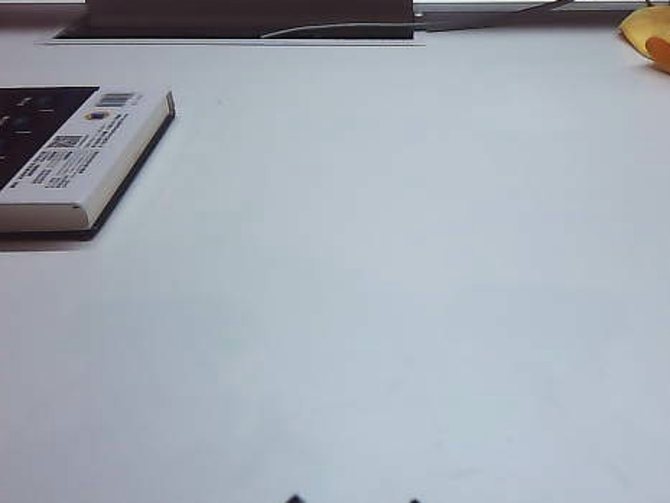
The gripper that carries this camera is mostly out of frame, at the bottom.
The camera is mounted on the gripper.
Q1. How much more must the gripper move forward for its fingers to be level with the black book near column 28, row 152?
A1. Roughly 0.314 metres

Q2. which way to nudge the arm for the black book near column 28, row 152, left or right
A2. Left

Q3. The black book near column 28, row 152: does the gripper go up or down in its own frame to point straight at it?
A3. Down

